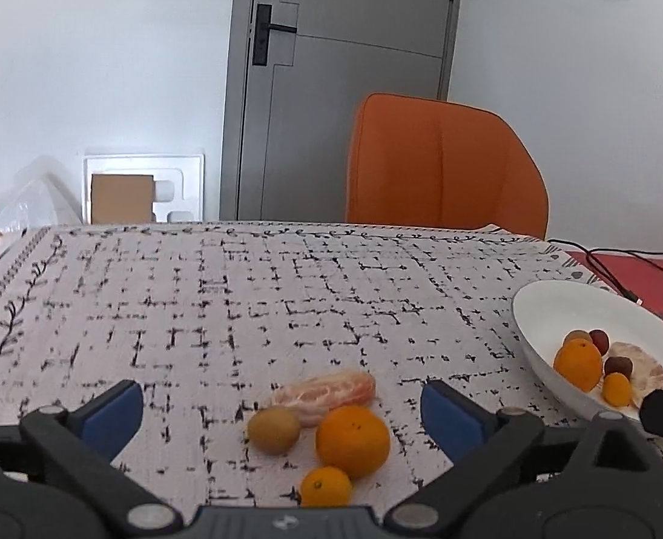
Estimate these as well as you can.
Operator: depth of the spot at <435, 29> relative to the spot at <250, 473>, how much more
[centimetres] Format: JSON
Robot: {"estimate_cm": 139.9}
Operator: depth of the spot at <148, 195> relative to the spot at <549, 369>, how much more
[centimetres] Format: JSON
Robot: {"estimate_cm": 128.2}
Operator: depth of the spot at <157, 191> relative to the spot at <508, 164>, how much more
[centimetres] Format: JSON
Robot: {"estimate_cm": 71.3}
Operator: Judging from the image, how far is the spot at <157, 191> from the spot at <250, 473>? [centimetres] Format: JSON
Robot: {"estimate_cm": 155.9}
